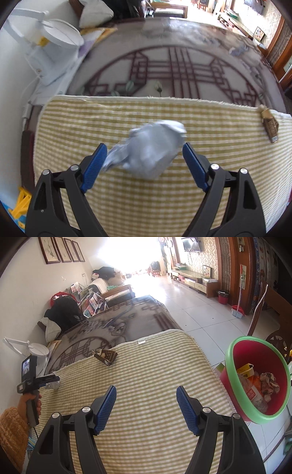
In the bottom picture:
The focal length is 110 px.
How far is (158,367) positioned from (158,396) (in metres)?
0.077

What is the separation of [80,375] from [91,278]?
120.20 inches

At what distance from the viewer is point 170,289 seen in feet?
8.095

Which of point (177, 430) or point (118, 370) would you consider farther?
point (118, 370)

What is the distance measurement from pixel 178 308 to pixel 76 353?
1875 mm

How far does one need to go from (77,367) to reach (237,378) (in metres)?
0.481

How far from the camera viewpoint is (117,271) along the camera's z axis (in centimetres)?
253.4

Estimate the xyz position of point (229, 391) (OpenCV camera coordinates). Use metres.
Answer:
(0.191, 0.072, 0.200)

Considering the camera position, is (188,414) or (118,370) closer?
(188,414)

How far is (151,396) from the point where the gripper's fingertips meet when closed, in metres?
0.126

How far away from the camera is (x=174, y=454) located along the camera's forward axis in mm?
156

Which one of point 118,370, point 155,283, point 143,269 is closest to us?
point 118,370

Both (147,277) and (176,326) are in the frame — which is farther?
(147,277)

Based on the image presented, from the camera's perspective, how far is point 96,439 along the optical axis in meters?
0.202

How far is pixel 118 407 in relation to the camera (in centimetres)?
24.7

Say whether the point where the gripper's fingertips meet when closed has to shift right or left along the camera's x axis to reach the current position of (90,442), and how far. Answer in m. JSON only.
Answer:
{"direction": "left", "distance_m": 0.033}

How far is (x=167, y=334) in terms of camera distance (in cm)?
35.2

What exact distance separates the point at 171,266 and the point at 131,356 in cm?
446.7

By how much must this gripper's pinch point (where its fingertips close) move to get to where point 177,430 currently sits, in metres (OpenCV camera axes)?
(0.061, 0.105, 0.056)

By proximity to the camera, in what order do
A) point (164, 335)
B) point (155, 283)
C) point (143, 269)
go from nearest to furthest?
point (164, 335)
point (155, 283)
point (143, 269)

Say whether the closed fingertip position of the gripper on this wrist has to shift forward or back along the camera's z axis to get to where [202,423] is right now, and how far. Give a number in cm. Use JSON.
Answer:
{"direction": "back", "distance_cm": 6.6}

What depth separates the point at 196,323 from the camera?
4.726ft

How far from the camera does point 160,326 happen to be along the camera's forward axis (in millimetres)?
389

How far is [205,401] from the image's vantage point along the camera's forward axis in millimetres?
205

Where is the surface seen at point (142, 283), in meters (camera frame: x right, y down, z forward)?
(-0.108, -2.671, 3.276)

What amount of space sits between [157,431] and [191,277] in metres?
3.041

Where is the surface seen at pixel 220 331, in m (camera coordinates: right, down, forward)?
(1.014, -0.393, 1.258)
